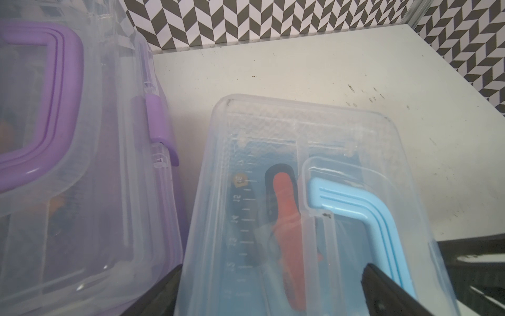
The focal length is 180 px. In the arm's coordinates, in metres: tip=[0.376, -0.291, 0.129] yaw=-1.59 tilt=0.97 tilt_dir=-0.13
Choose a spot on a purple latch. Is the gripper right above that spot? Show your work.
Purple latch: at (58, 74)
Where the gripper would land: (245, 265)
Error right in the picture ≈ -0.137 m
Error up in the picture ≈ 0.104 m
Picture right, in the arm's axes = (cos(yaw), sin(yaw)) = (cos(-1.59), sin(-1.59)) = (-0.019, -1.000)
Picture up, in the arm's axes = (-sin(yaw), cos(yaw)) = (1.000, -0.019)
Move = error right × picture right + error up × picture up = -0.137 × (-0.019, -1.000) + 0.104 × (1.000, -0.019) = (0.107, 0.135) m
New position = tip + move = (0.376, -0.291) + (0.107, 0.135) = (0.483, -0.156) m
Distance to move = √(0.107² + 0.135²) = 0.172 m
Lined up (within 0.02 m)? 0.172 ≥ 0.02, so no
